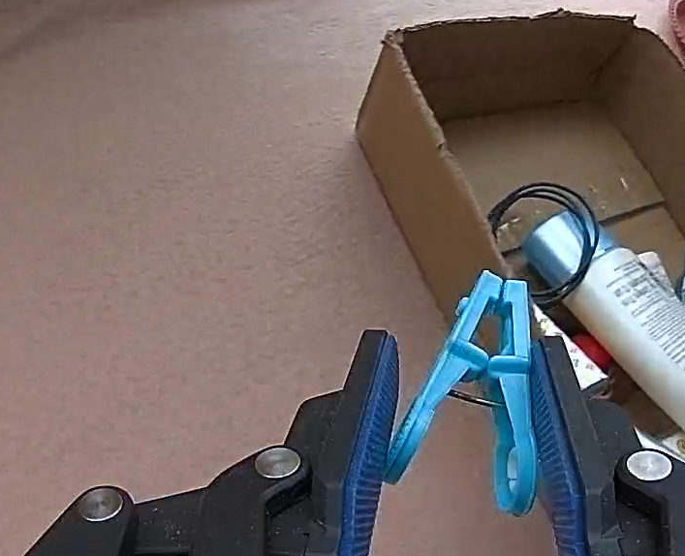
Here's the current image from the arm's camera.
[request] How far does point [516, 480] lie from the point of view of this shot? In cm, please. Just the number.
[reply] 11.3
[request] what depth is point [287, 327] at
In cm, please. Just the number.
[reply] 23.4
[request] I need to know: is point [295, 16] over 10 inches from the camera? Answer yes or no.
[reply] Yes.
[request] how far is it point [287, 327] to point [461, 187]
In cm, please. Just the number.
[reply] 8.8
